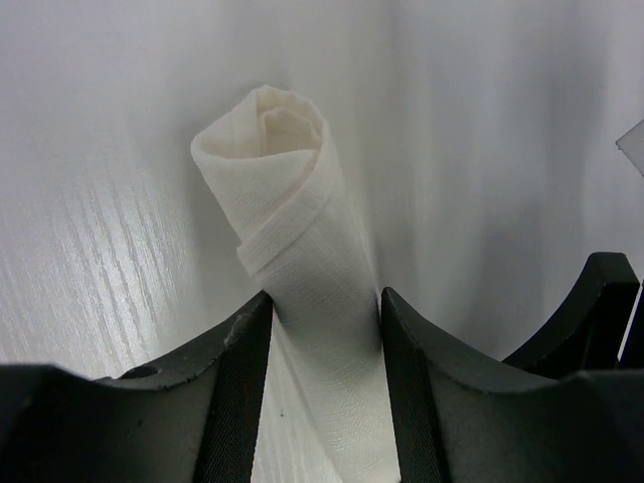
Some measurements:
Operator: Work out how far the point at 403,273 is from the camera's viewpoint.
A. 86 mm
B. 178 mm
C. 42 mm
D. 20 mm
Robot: B. 178 mm
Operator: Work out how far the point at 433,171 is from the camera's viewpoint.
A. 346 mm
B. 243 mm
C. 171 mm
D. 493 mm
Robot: C. 171 mm
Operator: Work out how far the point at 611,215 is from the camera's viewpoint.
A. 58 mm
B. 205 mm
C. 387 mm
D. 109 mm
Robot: B. 205 mm
